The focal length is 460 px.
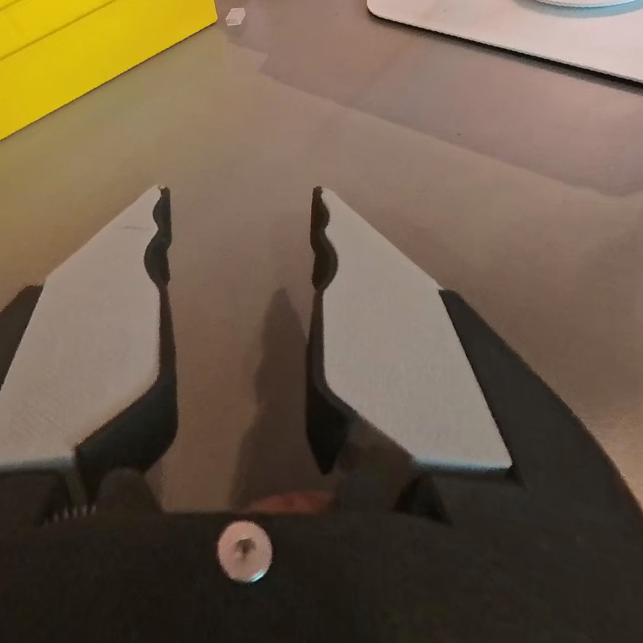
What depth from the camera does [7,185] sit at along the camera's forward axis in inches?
10.07

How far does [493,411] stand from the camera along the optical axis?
7.9 centimetres

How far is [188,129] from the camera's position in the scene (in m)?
0.26

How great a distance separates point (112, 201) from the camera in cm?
23.9

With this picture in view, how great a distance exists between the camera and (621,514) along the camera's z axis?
2.77 inches

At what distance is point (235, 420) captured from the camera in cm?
18.0

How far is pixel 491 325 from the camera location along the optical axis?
0.614 ft

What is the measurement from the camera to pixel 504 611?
2.20 inches

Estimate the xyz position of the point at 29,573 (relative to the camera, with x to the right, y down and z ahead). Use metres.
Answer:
(-0.031, 0.025, 0.049)

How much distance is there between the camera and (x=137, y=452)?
0.07 meters

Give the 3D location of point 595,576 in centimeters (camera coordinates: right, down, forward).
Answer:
(2.9, 2.7, 6.4)
